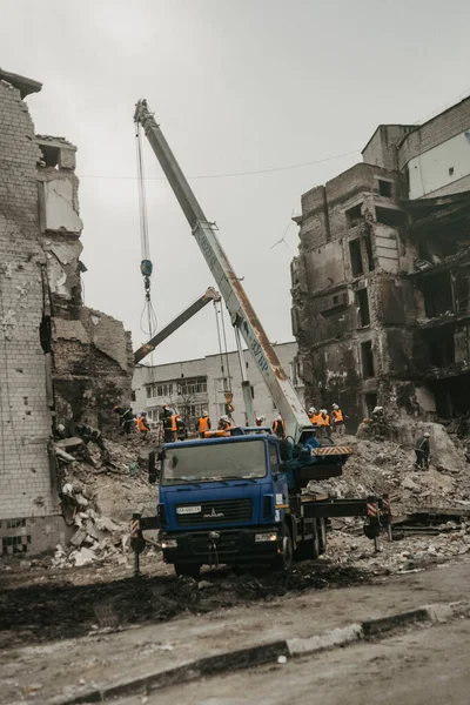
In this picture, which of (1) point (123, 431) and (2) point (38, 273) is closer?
(2) point (38, 273)

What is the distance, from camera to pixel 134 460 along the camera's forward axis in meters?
19.9

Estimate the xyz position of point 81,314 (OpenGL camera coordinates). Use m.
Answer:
(-5.29, 1.32, -25.17)

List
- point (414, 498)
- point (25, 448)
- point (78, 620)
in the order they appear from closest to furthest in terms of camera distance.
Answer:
1. point (78, 620)
2. point (25, 448)
3. point (414, 498)

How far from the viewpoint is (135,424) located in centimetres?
2645

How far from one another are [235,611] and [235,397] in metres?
52.5

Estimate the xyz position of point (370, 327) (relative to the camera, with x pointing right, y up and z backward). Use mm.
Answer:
(7123, 1326, -38281)

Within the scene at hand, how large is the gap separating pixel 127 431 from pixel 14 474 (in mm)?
9757

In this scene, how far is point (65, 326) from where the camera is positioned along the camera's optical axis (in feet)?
80.0

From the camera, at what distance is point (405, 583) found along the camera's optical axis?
31.9 ft

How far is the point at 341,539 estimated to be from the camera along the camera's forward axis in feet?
50.7

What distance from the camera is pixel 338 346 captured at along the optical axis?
39.9 m

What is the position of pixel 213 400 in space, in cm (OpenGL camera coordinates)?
(-183, -400, -6134)

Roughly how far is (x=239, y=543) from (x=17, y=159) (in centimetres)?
1010

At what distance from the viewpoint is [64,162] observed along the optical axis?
23.2 meters

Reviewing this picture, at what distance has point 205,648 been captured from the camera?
251 inches

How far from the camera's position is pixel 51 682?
573 cm

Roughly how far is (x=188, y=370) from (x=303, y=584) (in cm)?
5424

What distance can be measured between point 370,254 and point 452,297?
4895mm

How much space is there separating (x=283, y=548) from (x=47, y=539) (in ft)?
19.7

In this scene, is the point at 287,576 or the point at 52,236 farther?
the point at 52,236

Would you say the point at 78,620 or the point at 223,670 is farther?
the point at 78,620

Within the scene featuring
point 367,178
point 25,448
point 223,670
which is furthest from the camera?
point 367,178
